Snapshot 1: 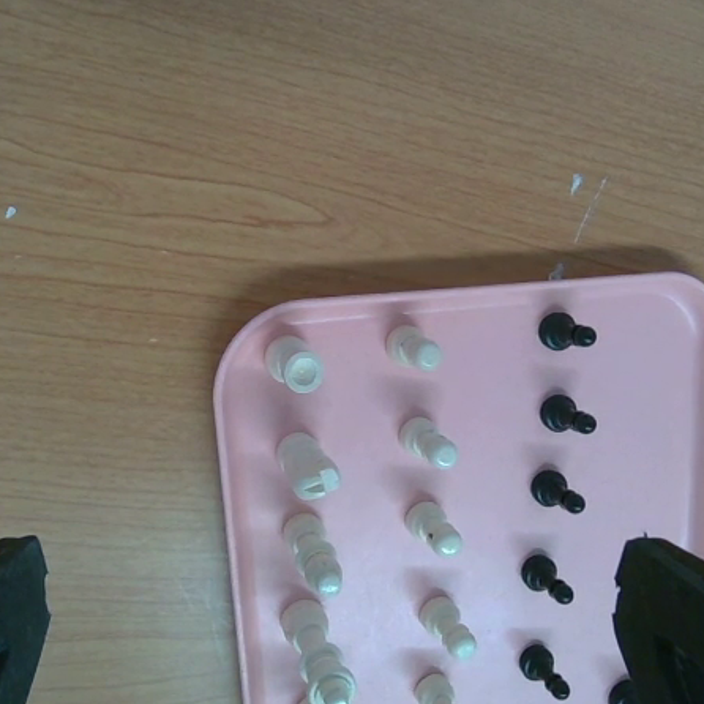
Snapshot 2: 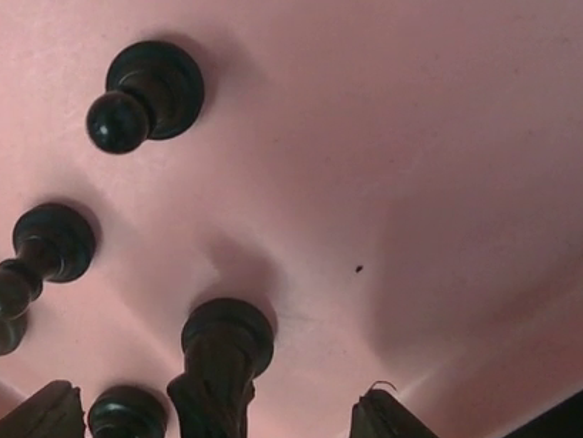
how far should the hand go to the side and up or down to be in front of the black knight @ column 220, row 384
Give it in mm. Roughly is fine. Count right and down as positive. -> [0, -7]
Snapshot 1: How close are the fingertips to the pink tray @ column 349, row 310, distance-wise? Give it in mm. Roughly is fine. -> 145
